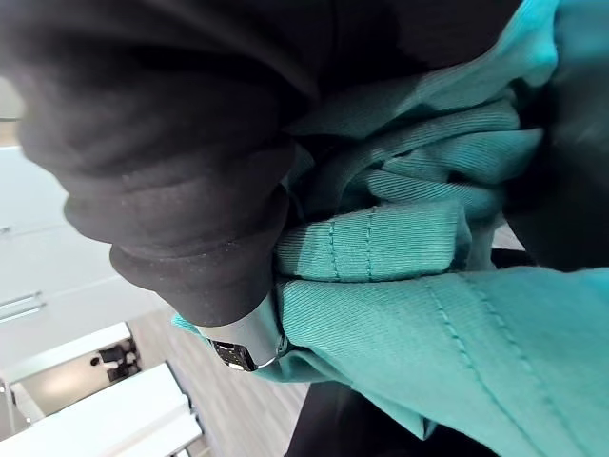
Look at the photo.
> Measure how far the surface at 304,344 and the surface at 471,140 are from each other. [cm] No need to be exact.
roughly 7 centimetres
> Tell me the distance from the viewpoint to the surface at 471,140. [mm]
roughly 77 millimetres
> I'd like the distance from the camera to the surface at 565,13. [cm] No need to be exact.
roughly 8 centimetres
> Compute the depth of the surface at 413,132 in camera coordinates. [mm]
roughly 72 millimetres
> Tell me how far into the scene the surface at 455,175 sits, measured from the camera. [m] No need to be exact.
roughly 0.08 metres
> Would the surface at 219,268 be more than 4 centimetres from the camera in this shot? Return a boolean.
true
